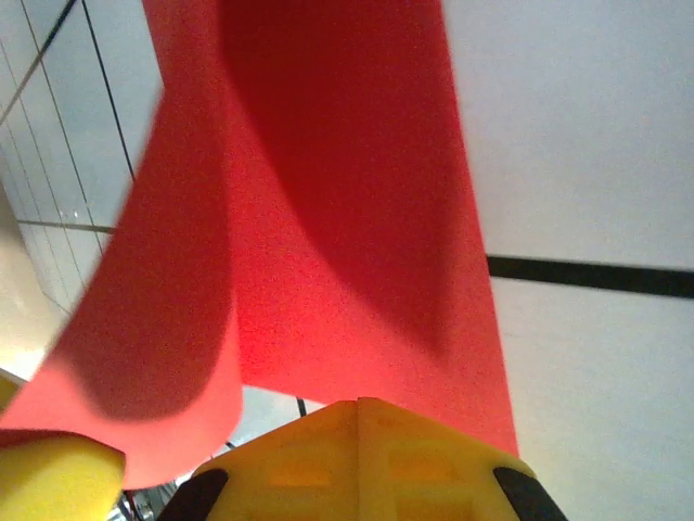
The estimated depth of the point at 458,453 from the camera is 0.07 meters.
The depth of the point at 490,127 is 0.07 meters.
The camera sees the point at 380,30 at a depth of 0.07 meters.
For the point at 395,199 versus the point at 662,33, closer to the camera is the point at 662,33.
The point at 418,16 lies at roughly 0.07 meters from the camera.
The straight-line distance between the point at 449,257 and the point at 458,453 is 0.03 meters.
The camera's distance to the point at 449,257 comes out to 0.08 meters.
